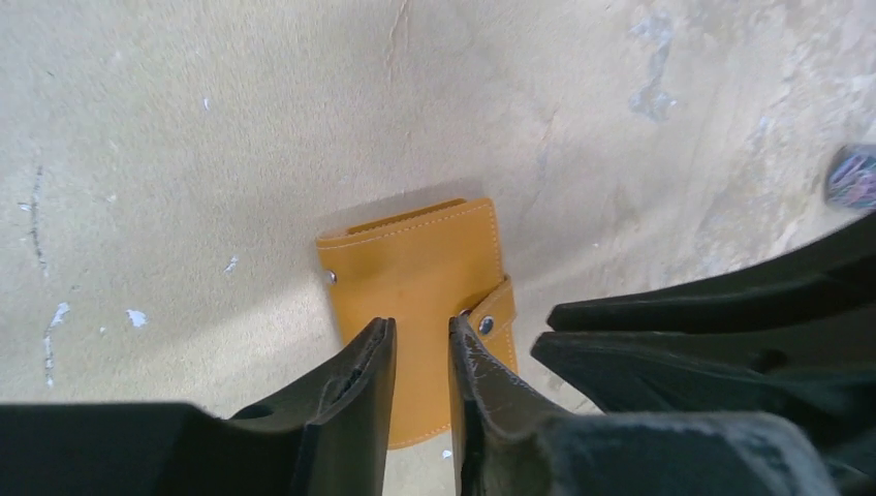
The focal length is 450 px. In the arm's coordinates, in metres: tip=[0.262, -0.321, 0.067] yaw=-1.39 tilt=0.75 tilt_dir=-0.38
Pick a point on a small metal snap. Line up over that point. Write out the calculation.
Small metal snap: at (488, 326)
Spot straight below the gripper: (381, 294)
Error right in the picture ~ 0.047 m
Error up in the picture ~ -0.019 m
Picture right, in the arm's axes = (cos(yaw), sin(yaw)) = (cos(-1.39), sin(-1.39)) = (0.180, -0.984)
Picture up, in the arm's axes = (-sin(yaw), cos(yaw)) = (0.984, 0.180)
Move = error right * picture right + error up * picture up = 0.047 * (0.180, -0.984) + (-0.019) * (0.984, 0.180) = (-0.010, -0.050) m
Target = tip + move = (0.262, -0.321) + (-0.010, -0.050) = (0.252, -0.371) m
Distance to move = sqrt((-0.010)**2 + (-0.050)**2) = 0.051 m
Lined up already (within 0.02 m)? 0.051 >= 0.02, so no
